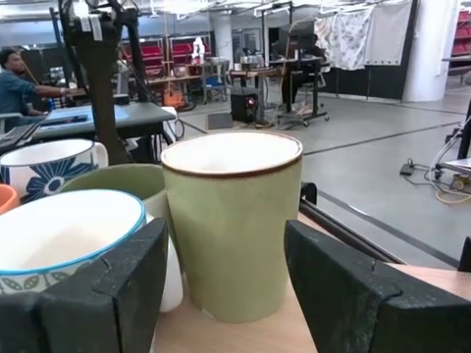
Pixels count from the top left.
Prompt: How far left or right, up or down, and forward or back must the fingertips move to reach the blue-rimmed mug at 30,248? Answer in inches.
Response: left by 3.6 inches; down by 1.2 inches; forward by 1.5 inches

Prompt: So if I just push forward from here, do I pass within 1 inch of the pale green mug at 220,191?
Response: yes

Prompt: how far till the fingertips are even with the pale green mug at 220,191
Answer in inches.
Response: 2.5 inches

